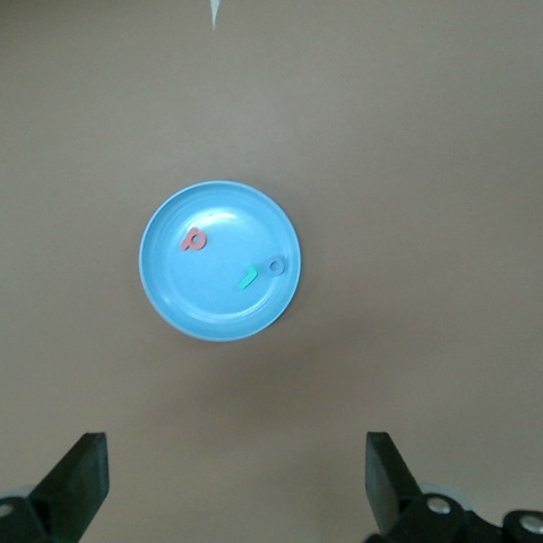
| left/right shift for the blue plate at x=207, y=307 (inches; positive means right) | -2.6 |
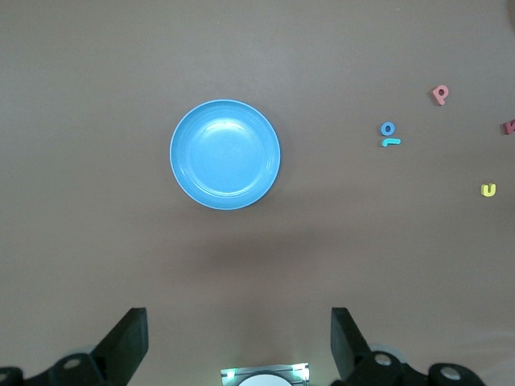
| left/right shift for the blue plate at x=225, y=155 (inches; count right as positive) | -2.1 |
